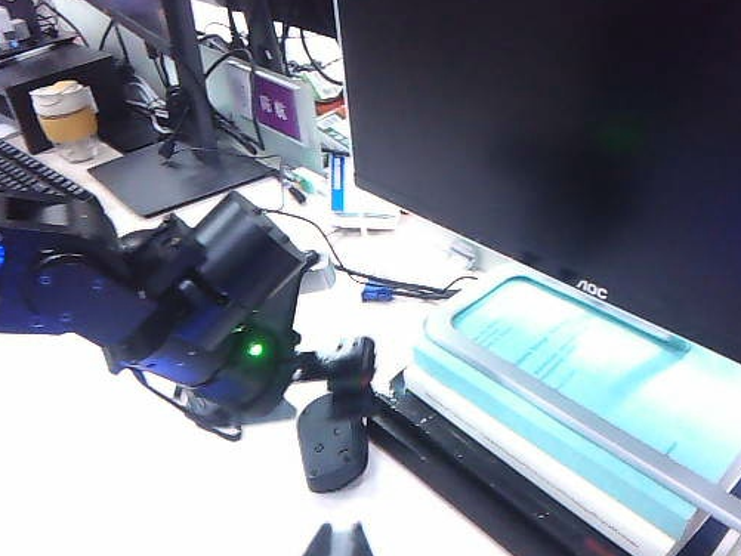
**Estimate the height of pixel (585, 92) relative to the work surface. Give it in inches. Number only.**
13.2

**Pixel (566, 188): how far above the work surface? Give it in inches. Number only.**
10.5

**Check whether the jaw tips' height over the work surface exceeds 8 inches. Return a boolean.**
true

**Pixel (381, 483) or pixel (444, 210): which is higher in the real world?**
pixel (444, 210)

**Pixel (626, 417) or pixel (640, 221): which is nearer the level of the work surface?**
pixel (626, 417)

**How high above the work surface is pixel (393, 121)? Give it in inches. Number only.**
10.5

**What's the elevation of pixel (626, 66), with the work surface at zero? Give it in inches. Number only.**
14.1

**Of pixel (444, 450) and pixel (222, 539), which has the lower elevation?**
pixel (222, 539)

